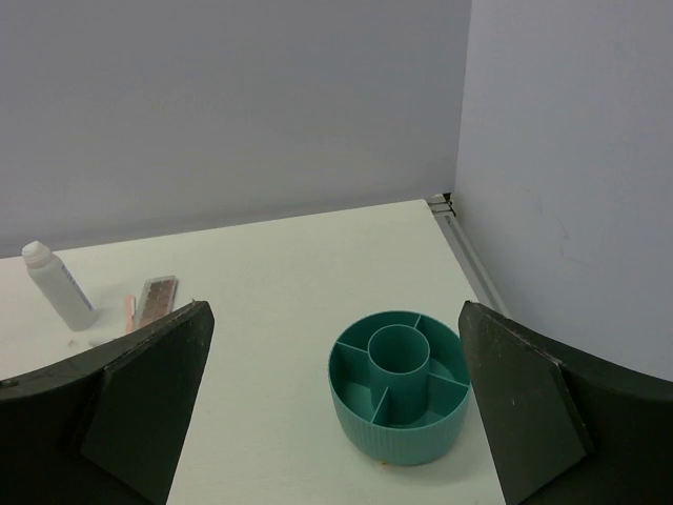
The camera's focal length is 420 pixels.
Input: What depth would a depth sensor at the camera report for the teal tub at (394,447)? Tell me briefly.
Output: Approximately 395 mm.
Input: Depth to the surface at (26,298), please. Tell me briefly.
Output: Somewhere near 715 mm.
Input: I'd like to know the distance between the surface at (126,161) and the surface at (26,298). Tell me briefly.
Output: 295 mm
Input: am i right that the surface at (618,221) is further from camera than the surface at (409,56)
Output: Nope.
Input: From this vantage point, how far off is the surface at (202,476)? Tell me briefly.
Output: The surface at (202,476) sits about 451 mm away.
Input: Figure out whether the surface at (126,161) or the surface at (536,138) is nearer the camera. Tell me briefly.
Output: The closer one is the surface at (536,138).
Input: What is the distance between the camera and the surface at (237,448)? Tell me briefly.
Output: The surface at (237,448) sits about 470 mm away.
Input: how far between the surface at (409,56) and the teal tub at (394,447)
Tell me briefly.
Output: 591 mm
